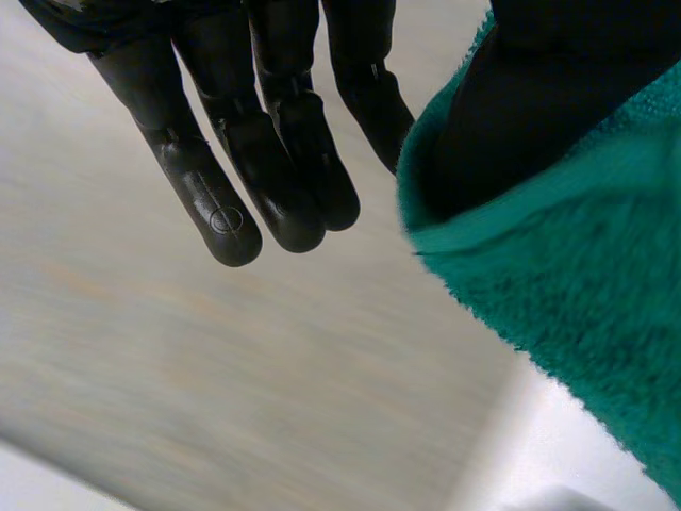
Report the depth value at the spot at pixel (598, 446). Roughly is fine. 15 inches
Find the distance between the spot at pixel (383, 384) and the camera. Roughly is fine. 22 inches
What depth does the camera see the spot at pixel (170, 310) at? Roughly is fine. 21 inches
